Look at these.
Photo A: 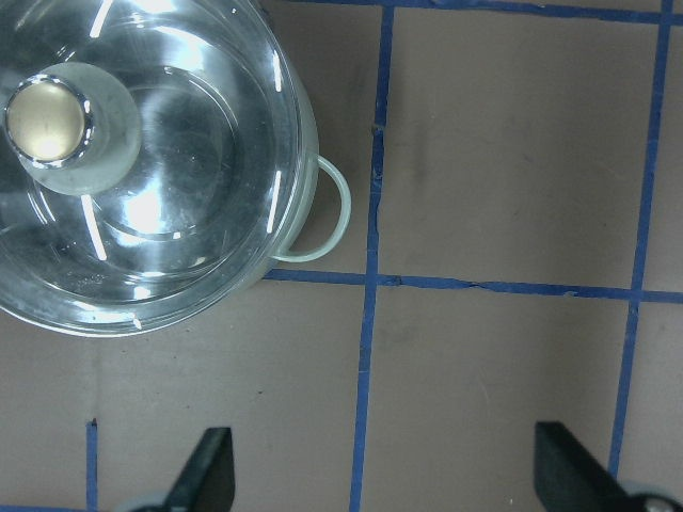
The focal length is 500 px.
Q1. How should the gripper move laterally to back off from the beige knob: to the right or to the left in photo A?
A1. right

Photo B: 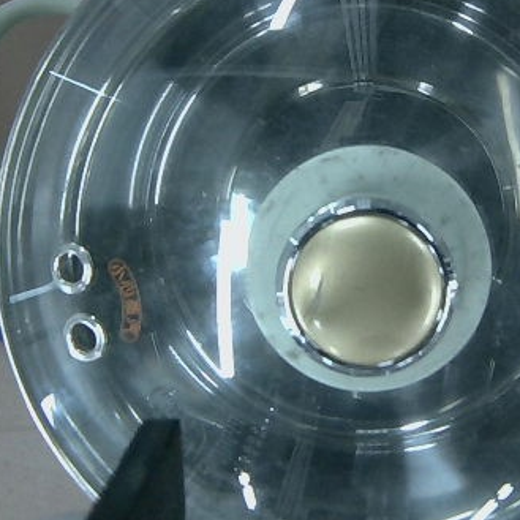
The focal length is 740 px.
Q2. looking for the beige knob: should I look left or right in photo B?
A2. right

